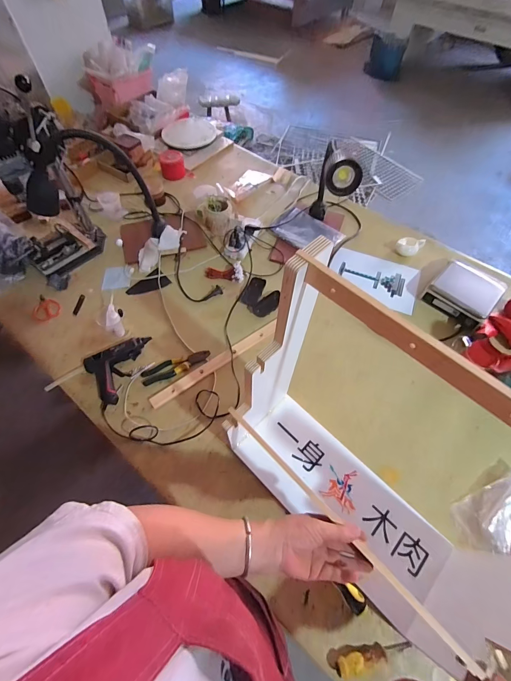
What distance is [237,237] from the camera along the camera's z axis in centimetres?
102.1

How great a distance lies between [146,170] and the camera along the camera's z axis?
124.2 centimetres

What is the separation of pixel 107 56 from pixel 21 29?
336 mm

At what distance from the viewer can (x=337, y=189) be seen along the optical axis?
2.170 feet

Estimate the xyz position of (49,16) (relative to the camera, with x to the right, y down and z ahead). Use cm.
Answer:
(-79.8, -125.4, 117.0)

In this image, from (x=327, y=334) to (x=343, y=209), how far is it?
60.3cm

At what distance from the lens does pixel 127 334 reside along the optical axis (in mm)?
882

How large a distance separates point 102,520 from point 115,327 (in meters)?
0.63

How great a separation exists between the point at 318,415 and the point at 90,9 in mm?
1852

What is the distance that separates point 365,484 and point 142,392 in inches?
23.15

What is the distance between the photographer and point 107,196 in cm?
107.7

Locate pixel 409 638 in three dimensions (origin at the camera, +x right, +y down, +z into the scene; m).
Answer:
(0.283, 0.548, 0.554)

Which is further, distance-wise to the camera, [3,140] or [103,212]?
[103,212]

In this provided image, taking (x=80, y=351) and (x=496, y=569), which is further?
(x=80, y=351)

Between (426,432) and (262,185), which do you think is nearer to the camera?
(426,432)

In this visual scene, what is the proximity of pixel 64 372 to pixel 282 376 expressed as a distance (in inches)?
23.01

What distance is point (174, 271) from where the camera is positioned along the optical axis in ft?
3.28

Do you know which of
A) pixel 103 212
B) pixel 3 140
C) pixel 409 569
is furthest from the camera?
pixel 103 212

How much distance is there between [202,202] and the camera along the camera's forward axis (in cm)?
105.2

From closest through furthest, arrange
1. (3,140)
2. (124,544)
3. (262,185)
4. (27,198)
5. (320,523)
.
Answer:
(124,544), (320,523), (3,140), (27,198), (262,185)

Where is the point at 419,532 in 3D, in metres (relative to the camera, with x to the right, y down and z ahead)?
(0.346, 0.405, 0.636)

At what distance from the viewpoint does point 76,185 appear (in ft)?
3.19

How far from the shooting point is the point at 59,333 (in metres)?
0.87
